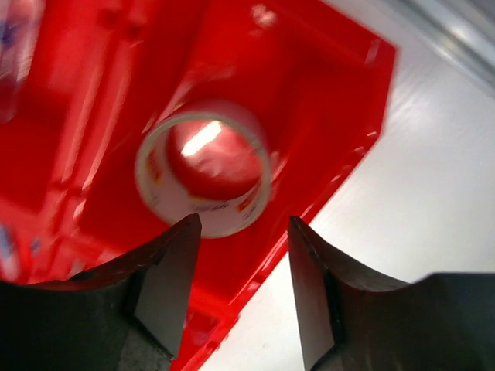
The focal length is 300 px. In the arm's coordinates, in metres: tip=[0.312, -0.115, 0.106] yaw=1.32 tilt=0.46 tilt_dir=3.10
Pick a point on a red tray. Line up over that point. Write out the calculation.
Red tray: at (116, 62)
Spot straight below the gripper: (259, 162)
Offset right in the picture ≈ -0.054 m
Offset up in the picture ≈ 0.073 m
Picture right, in the arm's axes = (cos(yaw), sin(yaw)) = (cos(1.32), sin(1.32)) = (0.248, 0.969)
Picture up, in the arm's axes = (-sin(yaw), cos(yaw)) = (-0.969, 0.248)
Move = offset right × picture right + offset up × picture up = -0.054 × (0.248, 0.969) + 0.073 × (-0.969, 0.248) = (-0.084, -0.034) m
Goal = tip + move = (0.312, -0.115) + (-0.084, -0.034) = (0.228, -0.149) m
Length of the move = √((-0.084)² + (-0.034)²) = 0.091 m
Lined up before moving (within 0.02 m)? 0.091 ≥ 0.02, so no
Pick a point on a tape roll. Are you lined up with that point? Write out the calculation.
Tape roll: at (167, 197)
Spot straight below the gripper: (259, 162)
Offset right in the picture ≈ -0.062 m
Offset up in the picture ≈ -0.018 m
Picture right, in the arm's axes = (cos(yaw), sin(yaw)) = (cos(1.32), sin(1.32)) = (0.248, 0.969)
Picture up, in the arm's axes = (-sin(yaw), cos(yaw)) = (-0.969, 0.248)
Move = offset right × picture right + offset up × picture up = -0.062 × (0.248, 0.969) + (-0.018) × (-0.969, 0.248) = (0.002, -0.065) m
Goal = tip + move = (0.312, -0.115) + (0.002, -0.065) = (0.314, -0.180) m
Length of the move = √(0.002² + (-0.065)²) = 0.065 m
Lined up (within 0.02 m)? 0.065 ≥ 0.02, so no
